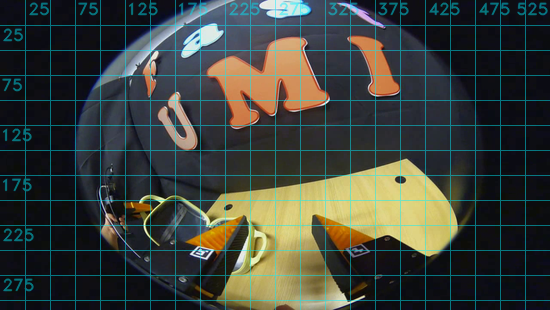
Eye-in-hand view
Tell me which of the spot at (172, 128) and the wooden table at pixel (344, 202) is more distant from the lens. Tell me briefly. The farther one is the spot at (172, 128).
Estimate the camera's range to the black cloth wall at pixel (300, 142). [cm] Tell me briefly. Maybe 50 centimetres.
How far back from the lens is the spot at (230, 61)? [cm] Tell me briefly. Looks like 34 centimetres.
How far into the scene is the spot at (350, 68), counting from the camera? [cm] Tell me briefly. Approximately 31 centimetres.
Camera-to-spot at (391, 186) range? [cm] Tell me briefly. Its depth is about 40 centimetres.
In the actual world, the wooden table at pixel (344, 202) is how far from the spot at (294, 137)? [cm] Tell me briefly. Somewhere around 34 centimetres.
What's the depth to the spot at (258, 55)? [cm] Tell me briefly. Close to 33 centimetres.
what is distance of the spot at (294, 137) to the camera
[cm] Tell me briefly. I'd say 49 centimetres.
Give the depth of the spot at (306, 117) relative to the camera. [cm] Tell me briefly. Around 43 centimetres.
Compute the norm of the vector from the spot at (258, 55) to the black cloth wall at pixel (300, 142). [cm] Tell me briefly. I'd say 39 centimetres.
